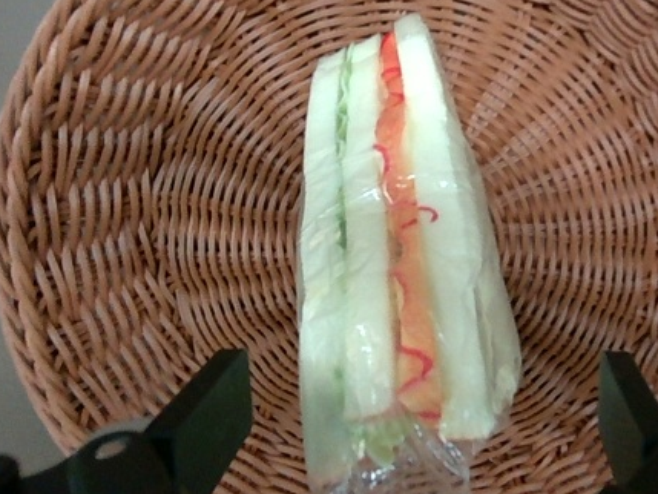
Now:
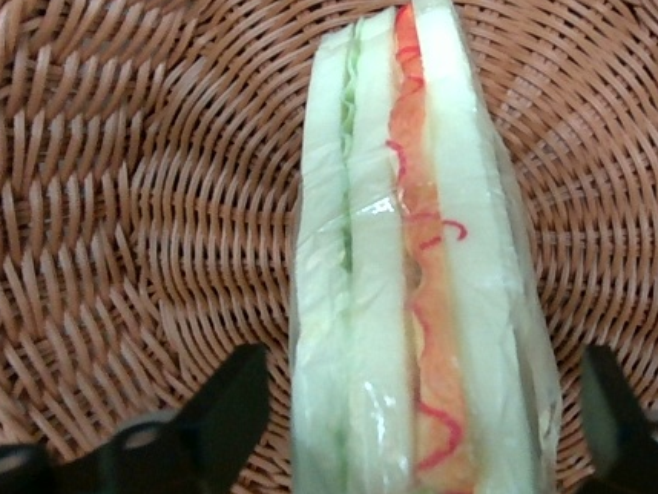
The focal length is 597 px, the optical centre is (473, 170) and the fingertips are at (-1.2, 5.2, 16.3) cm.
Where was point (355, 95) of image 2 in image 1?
[347, 108]
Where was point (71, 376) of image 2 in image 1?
[102, 354]
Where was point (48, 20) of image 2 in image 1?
[90, 48]
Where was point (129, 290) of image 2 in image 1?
[150, 281]
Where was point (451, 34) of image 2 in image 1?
[427, 57]
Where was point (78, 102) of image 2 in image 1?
[111, 116]
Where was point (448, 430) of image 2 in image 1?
[422, 363]
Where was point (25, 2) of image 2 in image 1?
[73, 33]
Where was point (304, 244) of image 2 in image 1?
[307, 228]
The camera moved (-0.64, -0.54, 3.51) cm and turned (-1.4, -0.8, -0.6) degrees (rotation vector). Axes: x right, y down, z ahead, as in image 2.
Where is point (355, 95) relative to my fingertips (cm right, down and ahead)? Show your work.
Match in image 1: (347, 108)
Lens distortion: small
Corrected for the turn = (347, 108) rotated by (1.4, 0.8, 0.6) degrees = (356, 92)
Parallax in y = 92 - 95 = -3 px, too small to triangulate
Depth by eye ~ 16.6 cm
Right of the camera = (x - centre x) * depth / focal length = (355 - 473) * 16.6 / 597 = -3.3 cm
Down from the camera = (y - centre y) * depth / focal length = (95 - 170) * 16.6 / 597 = -2.1 cm
From the fingertips = (right, down, depth) - fingertips = (-3.3, -2.1, 16.6) - (-1.2, 5.2, 16.3) = (-2.1, -7.3, 0.3) cm
If I closed now, would that point be between the fingertips? no
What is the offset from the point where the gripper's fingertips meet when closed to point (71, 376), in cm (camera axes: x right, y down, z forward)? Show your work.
Match in image 1: (102, 354)
Lens distortion: small
Corrected for the turn = (102, 354) rotated by (1.4, 0.8, 0.6) degrees = (114, 333)
Parallax in x = 114 - 71 = 43 px
Pixels from centre = 114 - 473 = -359 px
Depth = (focal length * move right - pixels from centre * move ahead) / parallax = (597 * (-0.64) - (-359) * 3.51) / 43 = (-382.08 - (-1260.09)) / 43 = 878.01 / 43 = 20.4 cm
Right of the camera ~ -13.9 cm
Down from the camera ~ 7.1 cm
From the fingertips = (right, down, depth) - fingertips = (-13.9, 7.1, 20.4) - (-1.2, 5.2, 16.3) = (-12.7, 1.9, 4.1) cm
If I closed now, would that point be between the fingertips? no
